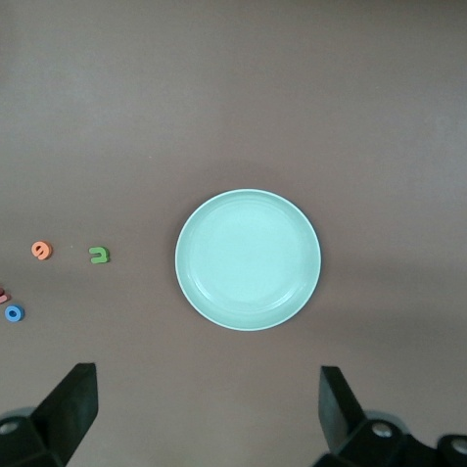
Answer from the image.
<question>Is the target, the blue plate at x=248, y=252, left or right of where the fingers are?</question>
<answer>right</answer>
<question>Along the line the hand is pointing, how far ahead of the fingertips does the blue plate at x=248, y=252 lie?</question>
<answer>37.0 cm</answer>
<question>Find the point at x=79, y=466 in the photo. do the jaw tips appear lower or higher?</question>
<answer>higher</answer>
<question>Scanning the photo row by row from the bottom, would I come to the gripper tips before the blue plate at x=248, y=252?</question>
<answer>yes</answer>
